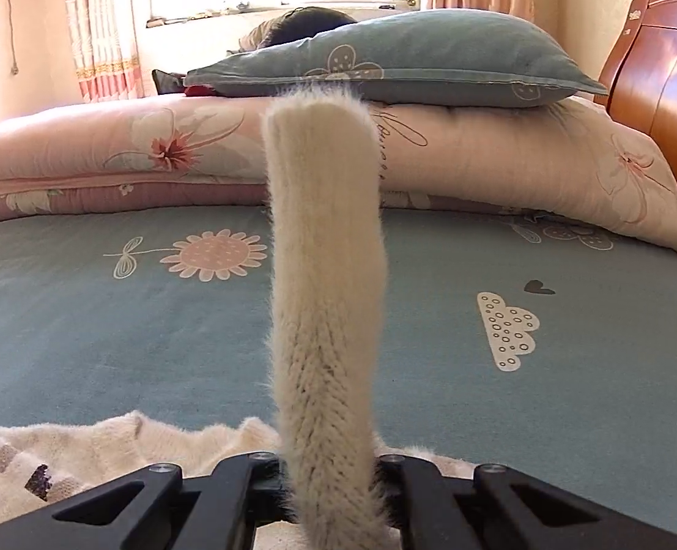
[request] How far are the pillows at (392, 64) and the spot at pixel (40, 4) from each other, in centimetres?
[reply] Looks like 239.1 centimetres.
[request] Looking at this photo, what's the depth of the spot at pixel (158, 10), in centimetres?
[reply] It's about 203.3 centimetres away.
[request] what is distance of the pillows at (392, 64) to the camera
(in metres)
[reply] Its depth is about 0.691 metres.
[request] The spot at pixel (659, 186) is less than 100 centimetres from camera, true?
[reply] yes
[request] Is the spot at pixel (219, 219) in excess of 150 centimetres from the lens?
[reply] no
